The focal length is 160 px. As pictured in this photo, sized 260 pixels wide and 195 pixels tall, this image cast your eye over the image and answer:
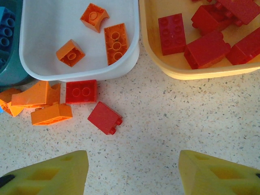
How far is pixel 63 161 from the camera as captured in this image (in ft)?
0.25

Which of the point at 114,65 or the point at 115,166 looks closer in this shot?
the point at 114,65

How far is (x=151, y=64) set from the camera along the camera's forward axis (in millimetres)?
234

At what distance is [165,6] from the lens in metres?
0.24

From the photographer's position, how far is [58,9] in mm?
278

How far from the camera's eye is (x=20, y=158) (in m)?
0.26

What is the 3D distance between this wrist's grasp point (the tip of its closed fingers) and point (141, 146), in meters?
0.13

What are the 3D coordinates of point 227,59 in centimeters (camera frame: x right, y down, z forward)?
(12.7, -5.1, 20.6)

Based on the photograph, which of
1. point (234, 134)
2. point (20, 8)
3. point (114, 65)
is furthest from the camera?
point (20, 8)

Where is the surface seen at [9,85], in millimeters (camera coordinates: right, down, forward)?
(-198, -22, 258)

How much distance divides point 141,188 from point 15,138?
0.23 m

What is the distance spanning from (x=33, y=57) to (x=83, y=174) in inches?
7.92

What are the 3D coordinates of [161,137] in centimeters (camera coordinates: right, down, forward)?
(4.1, 5.2, 21.6)

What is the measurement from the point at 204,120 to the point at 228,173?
0.480ft

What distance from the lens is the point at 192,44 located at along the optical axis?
19.0 cm

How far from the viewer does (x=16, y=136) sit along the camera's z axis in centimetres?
26.9

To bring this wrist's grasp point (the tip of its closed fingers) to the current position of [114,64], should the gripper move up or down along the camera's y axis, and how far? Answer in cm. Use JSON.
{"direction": "up", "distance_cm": 7.2}

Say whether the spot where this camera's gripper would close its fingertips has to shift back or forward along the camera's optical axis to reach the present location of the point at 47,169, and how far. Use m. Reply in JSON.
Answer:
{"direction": "back", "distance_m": 0.022}

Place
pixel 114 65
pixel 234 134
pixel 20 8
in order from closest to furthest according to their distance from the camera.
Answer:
pixel 114 65, pixel 234 134, pixel 20 8

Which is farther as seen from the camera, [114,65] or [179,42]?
[179,42]

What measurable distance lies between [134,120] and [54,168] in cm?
16.2

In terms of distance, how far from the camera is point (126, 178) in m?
0.22

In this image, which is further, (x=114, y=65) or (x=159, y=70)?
(x=159, y=70)

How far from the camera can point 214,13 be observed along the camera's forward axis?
193 mm

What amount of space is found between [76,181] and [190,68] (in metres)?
0.20

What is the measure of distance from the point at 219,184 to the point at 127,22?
0.810 ft

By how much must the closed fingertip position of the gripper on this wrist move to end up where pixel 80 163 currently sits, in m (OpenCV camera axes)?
(-0.027, -0.002, -0.012)
